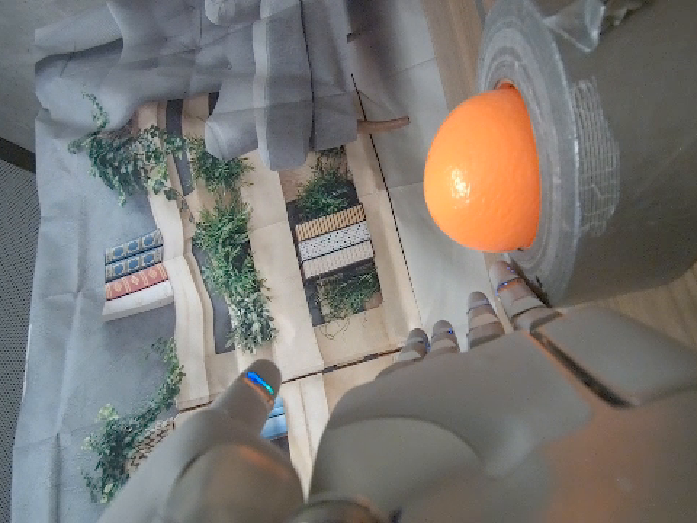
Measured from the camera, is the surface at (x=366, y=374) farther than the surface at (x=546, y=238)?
Yes.

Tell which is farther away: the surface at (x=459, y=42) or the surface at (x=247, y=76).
It's the surface at (x=247, y=76).

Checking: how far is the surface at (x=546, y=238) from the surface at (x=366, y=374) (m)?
Roughly 0.436 meters.

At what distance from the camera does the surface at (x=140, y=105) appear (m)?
Looks like 0.718 meters.

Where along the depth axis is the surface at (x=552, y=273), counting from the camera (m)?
Roughly 0.126 meters.

